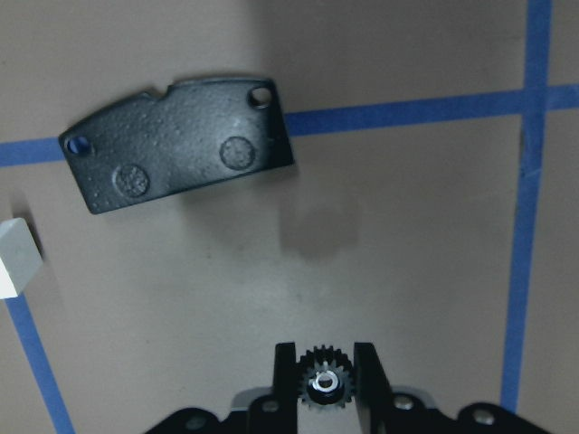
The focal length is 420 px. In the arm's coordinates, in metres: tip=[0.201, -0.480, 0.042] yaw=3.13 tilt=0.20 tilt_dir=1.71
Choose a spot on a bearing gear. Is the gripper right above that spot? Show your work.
Bearing gear: pixel (327, 382)
Spot straight below the gripper: (324, 369)
Offset right in the image ≈ 0.000 m
Offset up in the image ≈ -0.001 m
Image right, in the arm's axes = (cos(yaw), sin(yaw)) = (cos(3.13), sin(3.13)) = (-1.000, 0.012)
Image up, in the arm's axes = (-sin(yaw), cos(yaw)) = (-0.012, -1.000)
Move = offset right × image right + offset up × image up = 0.000 × (-1.000, 0.012) + (-0.001) × (-0.012, -1.000) = (0.000, 0.001) m
Goal = tip + move = (0.201, -0.480) + (0.000, 0.001) = (0.201, -0.479) m
Distance to move = √(0.000² + 0.001²) = 0.001 m
Lined up (within 0.02 m)? 0.001 < 0.02, so yes
